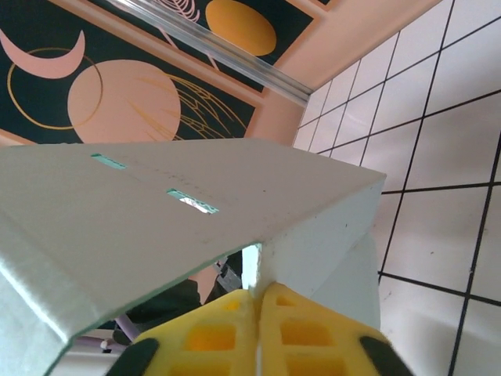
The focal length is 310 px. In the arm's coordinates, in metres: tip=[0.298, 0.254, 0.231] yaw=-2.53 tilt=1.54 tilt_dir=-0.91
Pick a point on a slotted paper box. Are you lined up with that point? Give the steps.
Slotted paper box: at (157, 197)
Spot straight below the gripper: (257, 305)
Error right in the picture ≈ 0.002 m
Error up in the picture ≈ 0.028 m
Picture right, in the arm's axes = (cos(yaw), sin(yaw)) = (cos(-2.53), sin(-2.53)) = (-0.819, -0.574)
Picture up, in the arm's axes = (-sin(yaw), cos(yaw)) = (0.574, -0.819)
Move = error right × picture right + error up × picture up = 0.002 × (-0.819, -0.574) + 0.028 × (0.574, -0.819) = (0.014, -0.024) m
Goal = tip + move = (0.298, 0.254) + (0.014, -0.024) = (0.312, 0.230) m
Distance to move = √(0.014² + (-0.024)²) = 0.028 m
Lined up (within 0.02 m)? 0.028 ≥ 0.02, so no
